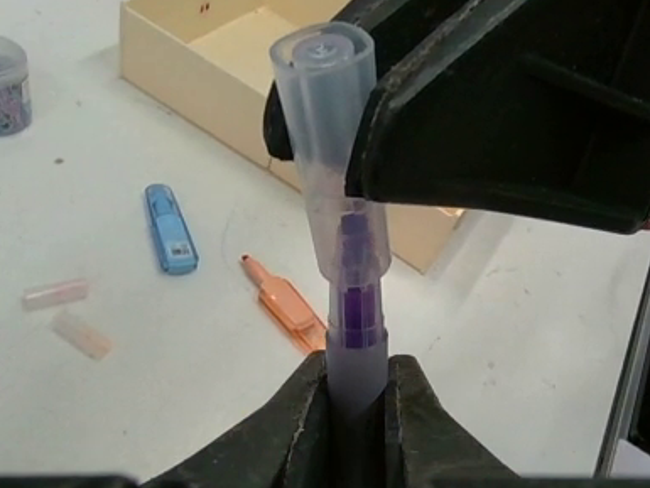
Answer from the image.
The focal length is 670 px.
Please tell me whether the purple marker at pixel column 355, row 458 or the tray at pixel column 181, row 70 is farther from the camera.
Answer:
The tray
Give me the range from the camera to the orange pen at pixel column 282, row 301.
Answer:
~49.3 cm
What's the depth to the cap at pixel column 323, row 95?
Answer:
~8.5 cm
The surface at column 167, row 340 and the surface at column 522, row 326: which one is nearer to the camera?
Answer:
The surface at column 167, row 340
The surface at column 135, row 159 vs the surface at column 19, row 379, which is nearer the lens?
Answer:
The surface at column 19, row 379
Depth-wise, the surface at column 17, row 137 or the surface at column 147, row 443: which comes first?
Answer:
The surface at column 147, row 443
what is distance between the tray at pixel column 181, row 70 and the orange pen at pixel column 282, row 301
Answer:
~22.9 cm
